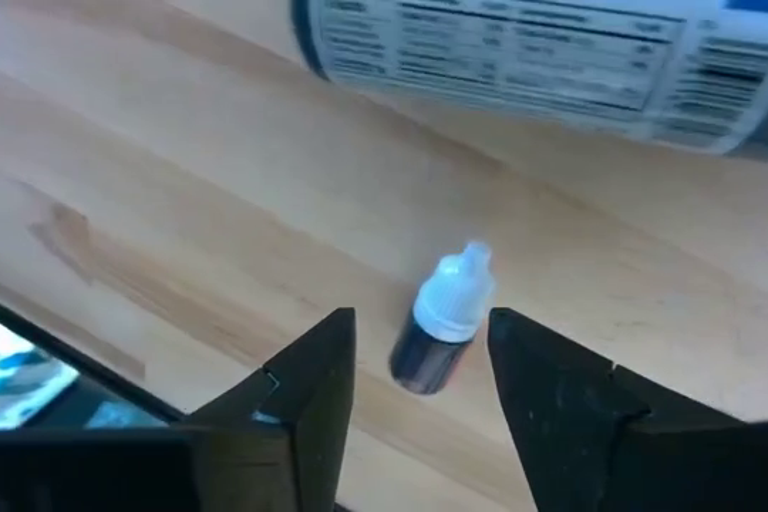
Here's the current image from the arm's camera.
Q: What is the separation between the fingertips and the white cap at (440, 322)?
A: About 0.4 centimeters.
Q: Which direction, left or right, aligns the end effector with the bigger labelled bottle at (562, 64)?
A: Looks like right.
